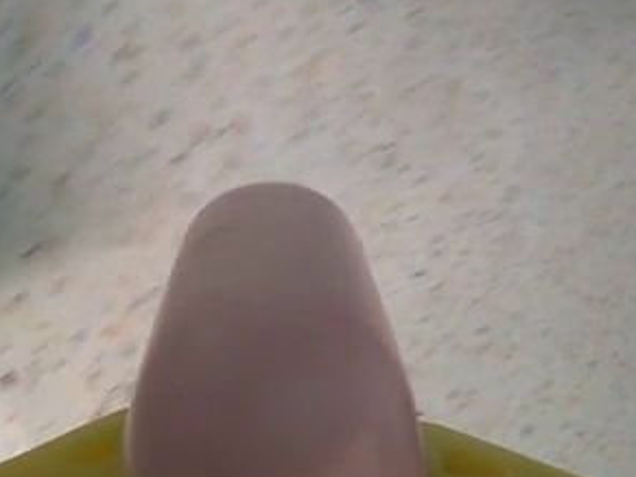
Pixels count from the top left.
Of the surface at [425, 47] and the surface at [86, 235], the more remote from the camera is the surface at [425, 47].
The surface at [488, 108] is at a depth of 0.23 m.
Of the surface at [599, 138] and the surface at [429, 110], the one farther from the camera is the surface at [599, 138].
Of the surface at [409, 287] and the surface at [534, 335], the one nearer the lens is the surface at [409, 287].
The actual distance between the surface at [429, 110] and the surface at [86, 235] is close to 0.10 m.
